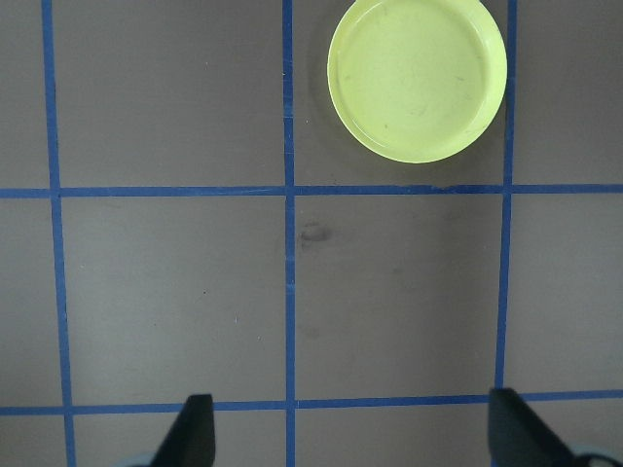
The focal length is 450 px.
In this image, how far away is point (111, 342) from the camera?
49.2cm

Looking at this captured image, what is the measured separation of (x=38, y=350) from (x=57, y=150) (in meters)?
0.218

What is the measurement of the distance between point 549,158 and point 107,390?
0.551 m

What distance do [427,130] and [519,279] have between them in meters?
0.197

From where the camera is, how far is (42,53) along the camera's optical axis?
0.455 m

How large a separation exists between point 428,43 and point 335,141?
141 millimetres

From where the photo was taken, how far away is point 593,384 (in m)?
0.525

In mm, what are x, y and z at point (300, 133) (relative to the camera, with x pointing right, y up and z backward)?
(-16, 105, -477)

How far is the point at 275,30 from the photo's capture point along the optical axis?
1.523 feet

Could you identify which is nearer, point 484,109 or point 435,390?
point 484,109

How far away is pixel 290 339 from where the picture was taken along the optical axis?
50.1cm

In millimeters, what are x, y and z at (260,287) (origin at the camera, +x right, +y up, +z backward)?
(-60, -60, -493)

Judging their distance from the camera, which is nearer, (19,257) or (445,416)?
(19,257)

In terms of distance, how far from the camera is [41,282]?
1.577 ft

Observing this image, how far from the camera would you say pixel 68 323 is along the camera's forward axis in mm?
487

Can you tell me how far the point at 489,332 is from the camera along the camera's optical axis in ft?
1.678

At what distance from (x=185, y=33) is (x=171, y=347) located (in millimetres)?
334

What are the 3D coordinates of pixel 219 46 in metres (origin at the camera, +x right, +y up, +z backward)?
(-0.099, 0.192, -0.463)

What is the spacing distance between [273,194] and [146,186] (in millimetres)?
133

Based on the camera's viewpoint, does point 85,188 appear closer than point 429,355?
Yes

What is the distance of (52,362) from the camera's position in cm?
49.1
